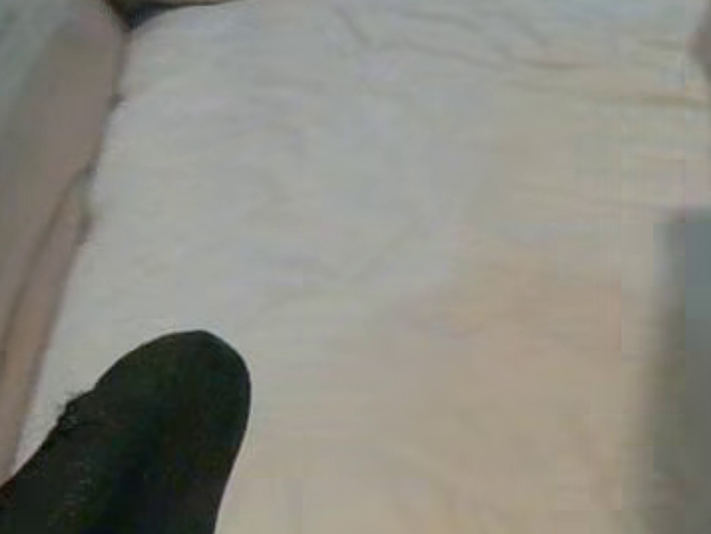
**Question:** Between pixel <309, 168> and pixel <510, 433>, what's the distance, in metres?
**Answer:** 0.331 metres

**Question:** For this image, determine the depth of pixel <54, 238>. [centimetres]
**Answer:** 61.2 centimetres

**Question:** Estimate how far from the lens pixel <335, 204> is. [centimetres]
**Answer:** 59.5 centimetres

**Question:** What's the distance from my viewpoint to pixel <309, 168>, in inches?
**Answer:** 25.6 inches

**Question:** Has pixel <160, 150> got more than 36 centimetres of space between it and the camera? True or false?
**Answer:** true

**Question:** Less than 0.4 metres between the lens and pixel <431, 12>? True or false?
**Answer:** false

